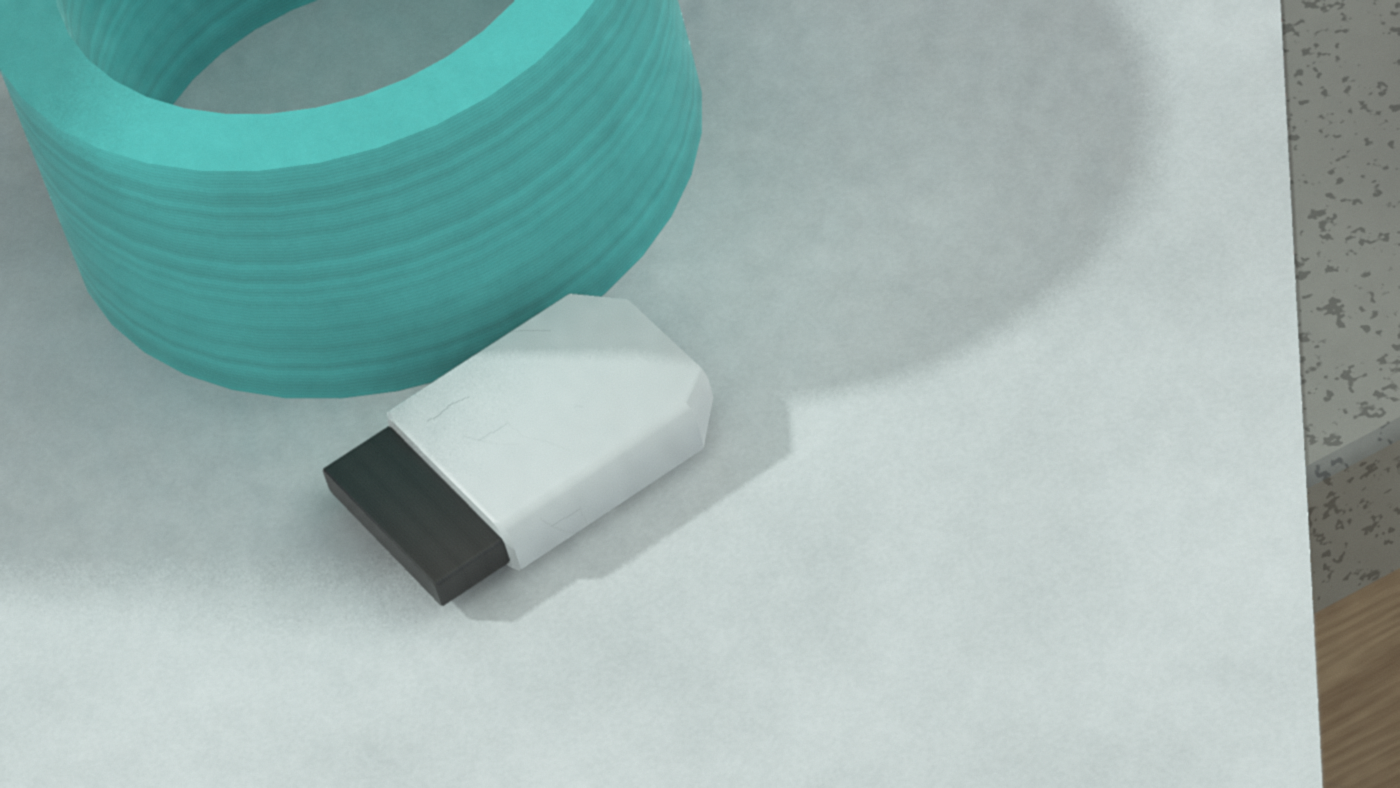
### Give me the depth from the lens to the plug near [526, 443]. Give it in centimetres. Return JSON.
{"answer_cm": 80.2}

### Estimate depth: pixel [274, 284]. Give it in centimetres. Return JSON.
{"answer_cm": 81.1}

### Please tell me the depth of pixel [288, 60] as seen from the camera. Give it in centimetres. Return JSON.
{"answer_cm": 87.8}

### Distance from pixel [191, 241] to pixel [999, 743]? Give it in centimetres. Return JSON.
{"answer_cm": 13.9}

